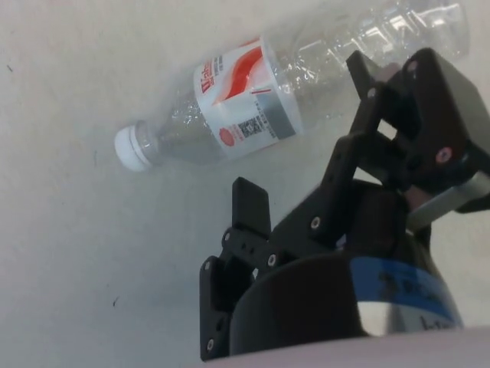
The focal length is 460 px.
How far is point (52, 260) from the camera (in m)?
0.43
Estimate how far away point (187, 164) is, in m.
0.37
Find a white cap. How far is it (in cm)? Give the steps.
Location: (128, 149)
Opposite edges: (122, 130), (140, 172)
Size in the image = sqrt((140 - 122)**2 + (172 - 130)**2) = 46 px
Physical size ~ 3.1 cm
Distance = focal length * physical size / size in the image = 460 * 3.1 / 46 = 31.0 cm
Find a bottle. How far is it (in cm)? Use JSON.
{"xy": [264, 92], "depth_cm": 26.8}
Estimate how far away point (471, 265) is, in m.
0.45
